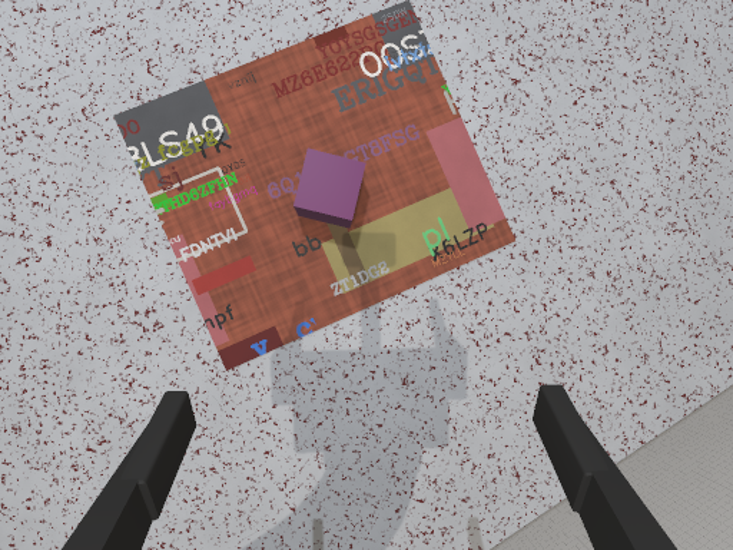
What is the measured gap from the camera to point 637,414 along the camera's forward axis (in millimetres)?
457

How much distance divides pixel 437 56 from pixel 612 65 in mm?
183

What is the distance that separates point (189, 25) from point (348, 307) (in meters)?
0.313

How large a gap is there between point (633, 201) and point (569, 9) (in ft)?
0.684

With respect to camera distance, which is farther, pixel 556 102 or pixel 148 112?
pixel 556 102

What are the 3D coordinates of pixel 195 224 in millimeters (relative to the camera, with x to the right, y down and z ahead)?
(-163, -48, 429)

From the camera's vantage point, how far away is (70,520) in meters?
0.414

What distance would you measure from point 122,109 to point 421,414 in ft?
1.345

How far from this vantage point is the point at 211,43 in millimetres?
438

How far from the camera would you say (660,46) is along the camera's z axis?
18.57 inches

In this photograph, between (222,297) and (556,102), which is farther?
(556,102)

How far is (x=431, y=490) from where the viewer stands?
439 millimetres

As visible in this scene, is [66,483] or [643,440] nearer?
[66,483]

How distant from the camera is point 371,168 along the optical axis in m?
0.443

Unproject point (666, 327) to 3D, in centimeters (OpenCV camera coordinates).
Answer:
(30.7, 5.3, 46.2)

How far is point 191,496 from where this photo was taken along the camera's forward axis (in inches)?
16.64

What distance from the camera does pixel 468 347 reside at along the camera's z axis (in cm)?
44.7
